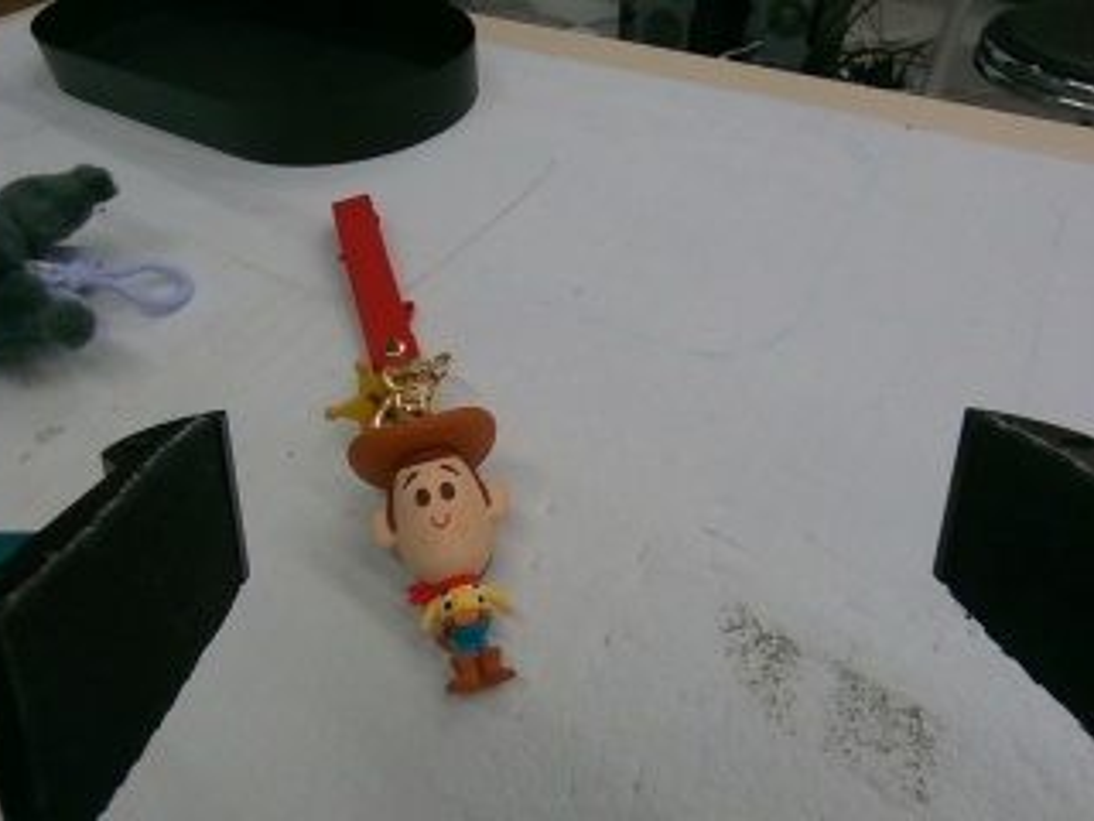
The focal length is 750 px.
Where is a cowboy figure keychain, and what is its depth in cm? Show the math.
Position in the image: (422, 449)
Edges: (352, 467), (490, 417)
Size in the image = sqrt((490 - 352)^2 + (467 - 417)^2) = 147 px
Physical size ≈ 3.8 cm
Distance from the camera = focal length * physical size / size in the image = 750 * 3.8 / 147 = 19.4 cm
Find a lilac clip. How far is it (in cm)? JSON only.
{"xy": [73, 271], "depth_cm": 27.1}
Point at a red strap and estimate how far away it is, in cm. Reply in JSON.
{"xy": [384, 316], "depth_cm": 25.7}
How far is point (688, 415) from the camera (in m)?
0.228
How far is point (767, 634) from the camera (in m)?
0.176
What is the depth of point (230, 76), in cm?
43.5
